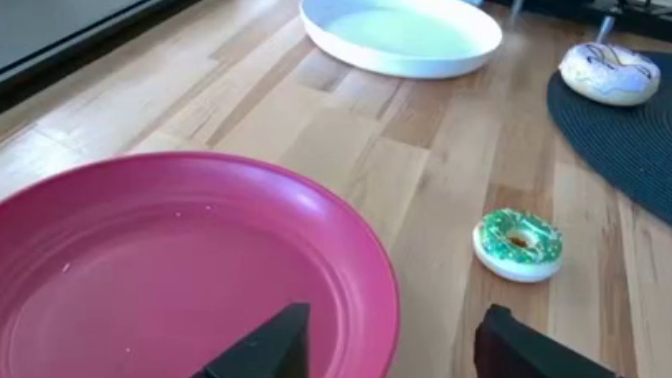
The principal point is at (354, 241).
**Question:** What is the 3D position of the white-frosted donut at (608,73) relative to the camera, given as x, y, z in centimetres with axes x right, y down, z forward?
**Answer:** (21.6, -14.2, 45.0)

